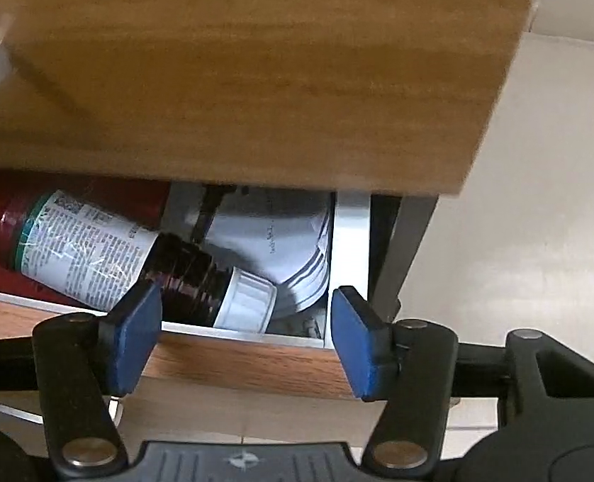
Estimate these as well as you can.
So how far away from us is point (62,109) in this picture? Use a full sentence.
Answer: In this image, the depth of point (62,109) is roughly 0.152m.
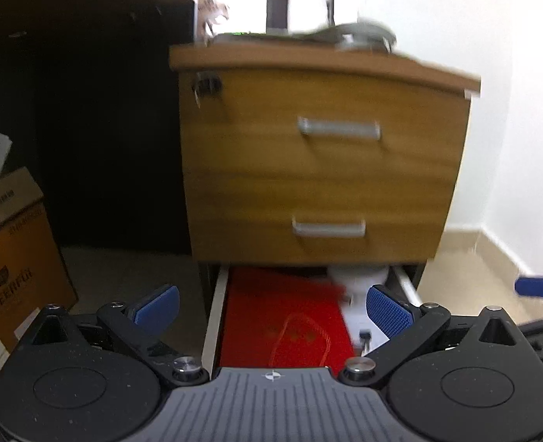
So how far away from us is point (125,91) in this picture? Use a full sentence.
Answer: In this image, the depth of point (125,91) is roughly 0.656m.
